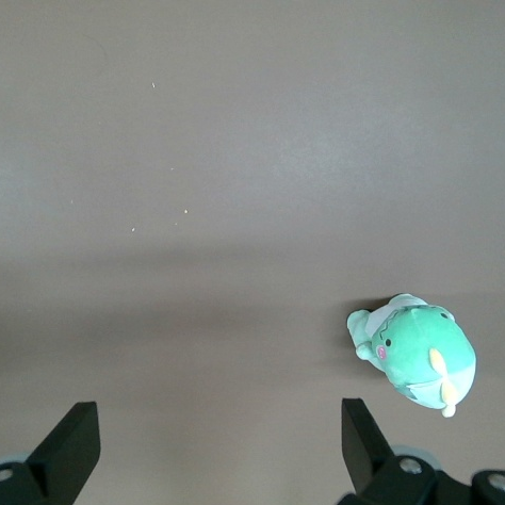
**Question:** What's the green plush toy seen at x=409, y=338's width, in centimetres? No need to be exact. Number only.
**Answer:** 10

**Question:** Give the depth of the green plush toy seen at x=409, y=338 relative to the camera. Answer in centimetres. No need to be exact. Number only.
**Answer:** 43

